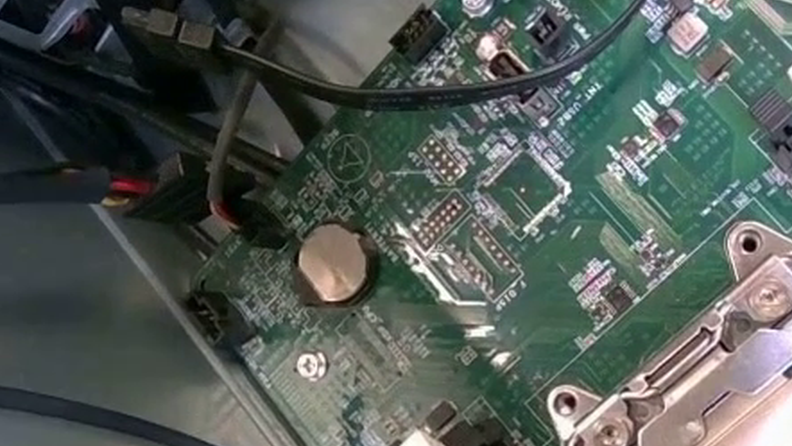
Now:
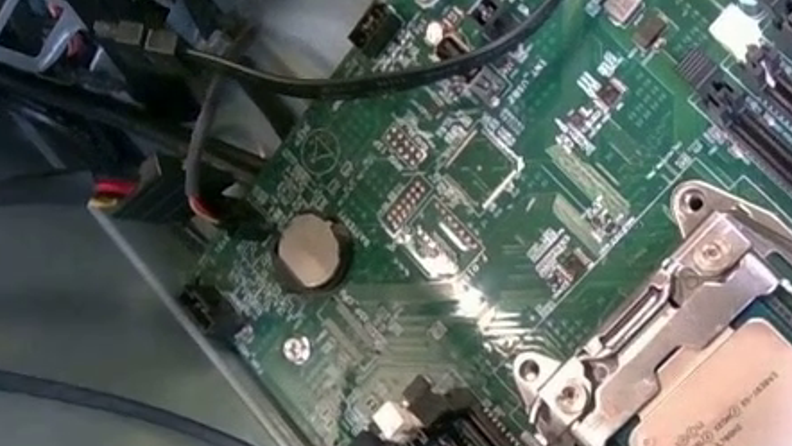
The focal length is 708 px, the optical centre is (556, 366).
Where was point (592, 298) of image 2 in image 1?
[636, 333]
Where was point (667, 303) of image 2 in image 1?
[718, 346]
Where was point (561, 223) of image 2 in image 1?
[608, 253]
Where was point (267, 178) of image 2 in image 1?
[288, 182]
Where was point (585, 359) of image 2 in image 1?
[627, 397]
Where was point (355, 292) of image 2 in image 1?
[379, 310]
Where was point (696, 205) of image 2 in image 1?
[749, 245]
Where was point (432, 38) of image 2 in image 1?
[484, 52]
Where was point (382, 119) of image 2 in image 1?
[419, 130]
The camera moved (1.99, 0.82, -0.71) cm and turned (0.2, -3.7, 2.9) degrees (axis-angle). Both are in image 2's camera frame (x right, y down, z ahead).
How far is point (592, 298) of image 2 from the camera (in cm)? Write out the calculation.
Match in image 1: (636, 333)
Lens distortion: small
With the camera's turn undone = (636, 333) rotated by (-0.2, 3.7, -2.9) degrees = (681, 330)
Shift in x = 681 - 592 = 89 px
Pixels from centre = 681 - 556 = 125 px
Depth = (focal length * move right - pixels from centre * move ahead) / shift = (708 * 1.99 - 125 * (-0.71)) / 89 = (1408.92 - (-88.75)) / 89 = 1497.67 / 89 = 16.8 cm
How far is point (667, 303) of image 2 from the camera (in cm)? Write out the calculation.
Match in image 1: (718, 346)
Lens distortion: small
With the camera's turn undone = (718, 346) rotated by (-0.2, 3.7, -2.9) degrees = (766, 339)
Shift in x = 766 - 667 = 99 px
Pixels from centre = 766 - 556 = 210 px
Depth = (focal length * move right - pixels from centre * move ahead) / shift = (708 * 1.99 - 210 * (-0.71)) / 99 = (1408.92 - (-149.1)) / 99 = 1558.02 / 99 = 15.7 cm
